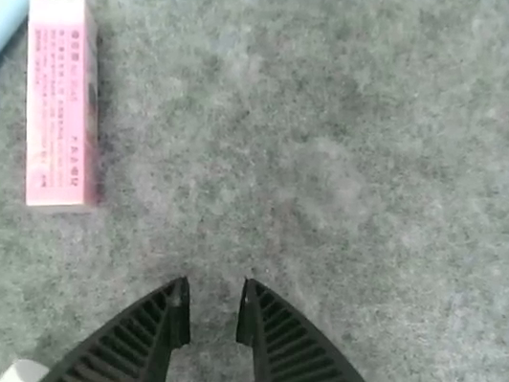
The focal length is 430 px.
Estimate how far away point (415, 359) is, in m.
0.144
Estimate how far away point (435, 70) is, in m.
0.149
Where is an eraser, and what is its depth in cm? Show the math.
Pixel: (59, 101)
Edge pixels: (27, 103), (98, 104)
Size in pixels = sqrt((98 - 27)**2 + (104 - 103)**2) = 71 px
Real size ~ 1.9 cm
Distance from the camera = focal length * real size / size in pixels = 430 * 1.9 / 71 = 11.5 cm
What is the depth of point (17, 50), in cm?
13.2
